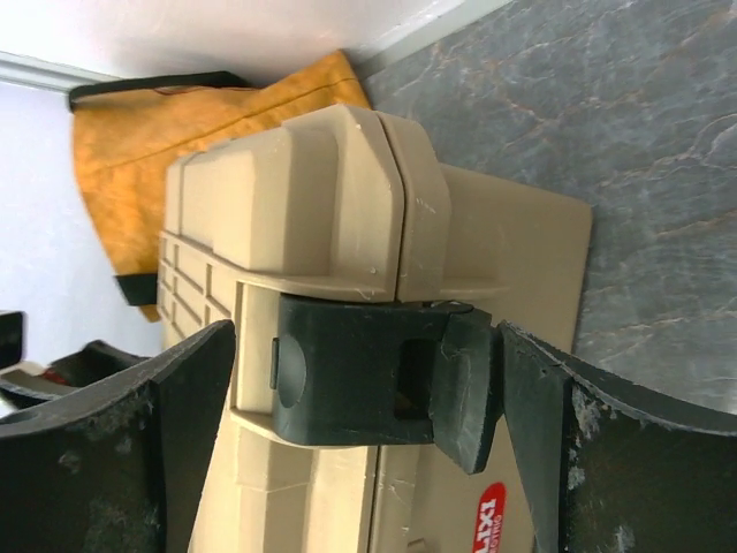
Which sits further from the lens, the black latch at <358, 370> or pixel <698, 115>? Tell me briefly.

For pixel <698, 115> versus the black latch at <358, 370>, the deeper object is pixel <698, 115>.

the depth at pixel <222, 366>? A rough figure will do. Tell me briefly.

Pixel <222, 366> sits 0.14 m from the camera.

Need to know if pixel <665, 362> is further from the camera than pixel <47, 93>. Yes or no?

No

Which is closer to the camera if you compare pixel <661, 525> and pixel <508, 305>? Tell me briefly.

Of pixel <661, 525> and pixel <508, 305>, the camera is closer to pixel <661, 525>.

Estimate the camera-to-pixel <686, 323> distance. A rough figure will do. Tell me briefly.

From the lens, pixel <686, 323> is about 0.24 m away.

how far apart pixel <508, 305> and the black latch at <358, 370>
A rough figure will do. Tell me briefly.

The actual distance between pixel <508, 305> and the black latch at <358, 370> is close to 0.12 m.

